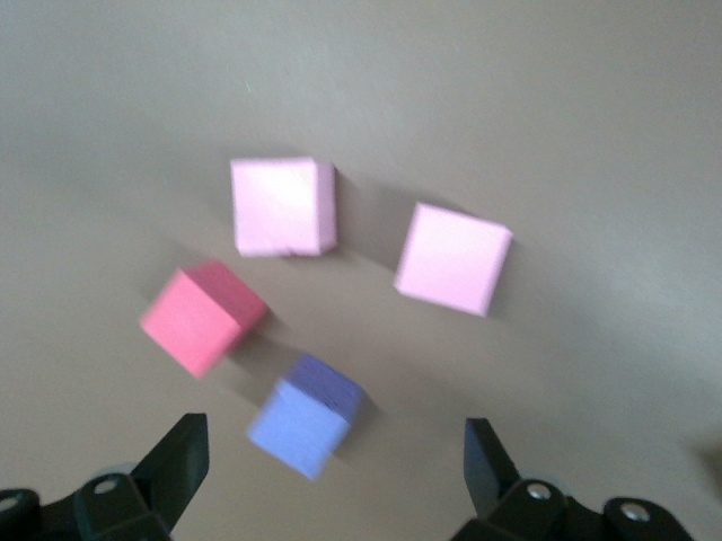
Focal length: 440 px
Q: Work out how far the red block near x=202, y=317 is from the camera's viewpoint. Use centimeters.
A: 32.7 cm
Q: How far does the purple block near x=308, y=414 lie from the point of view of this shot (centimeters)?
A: 32.9 cm
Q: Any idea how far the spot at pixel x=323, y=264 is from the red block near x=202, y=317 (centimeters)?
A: 10.4 cm
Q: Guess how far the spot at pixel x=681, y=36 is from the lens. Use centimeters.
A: 30.1 cm
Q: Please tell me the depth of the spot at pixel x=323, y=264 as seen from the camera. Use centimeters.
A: 36.7 cm
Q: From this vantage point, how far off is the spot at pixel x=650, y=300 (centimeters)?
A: 33.5 cm
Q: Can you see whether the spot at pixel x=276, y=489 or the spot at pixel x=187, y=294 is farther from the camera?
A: the spot at pixel x=276, y=489
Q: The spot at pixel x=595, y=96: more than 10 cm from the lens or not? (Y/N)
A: Y
